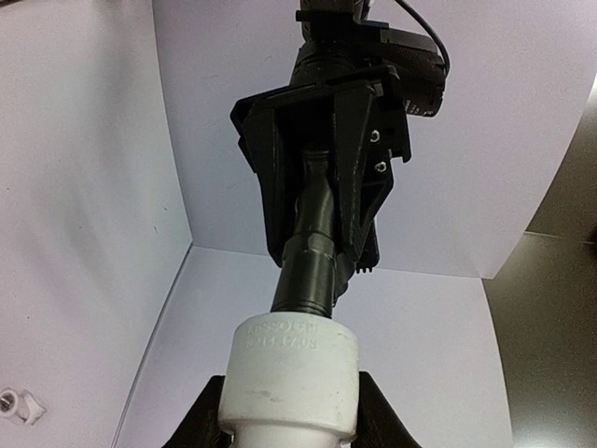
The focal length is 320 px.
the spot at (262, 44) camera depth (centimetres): 54.7
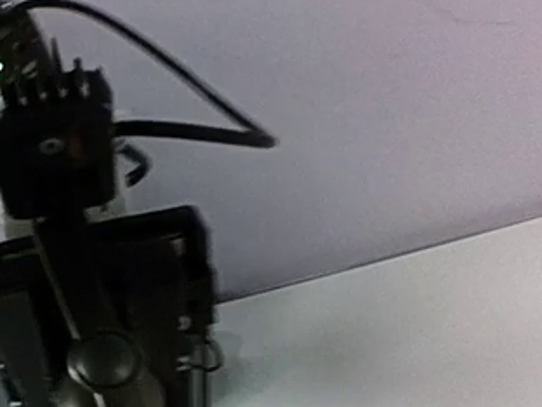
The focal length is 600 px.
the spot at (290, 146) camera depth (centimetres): 67.9
